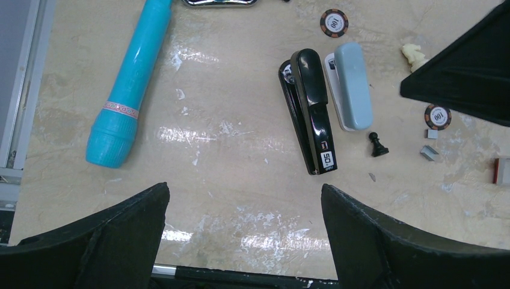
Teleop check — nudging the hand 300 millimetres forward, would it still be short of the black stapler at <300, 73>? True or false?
false
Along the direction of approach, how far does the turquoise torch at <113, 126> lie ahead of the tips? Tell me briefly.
Looks like 120 millimetres.
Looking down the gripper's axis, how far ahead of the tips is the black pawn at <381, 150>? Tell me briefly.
The black pawn at <381, 150>: 138 millimetres.
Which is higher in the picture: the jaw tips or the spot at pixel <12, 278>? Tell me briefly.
The jaw tips are higher in the picture.
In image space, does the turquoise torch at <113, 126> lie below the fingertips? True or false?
False.
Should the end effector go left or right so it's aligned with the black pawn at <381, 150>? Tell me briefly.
Hmm, right.
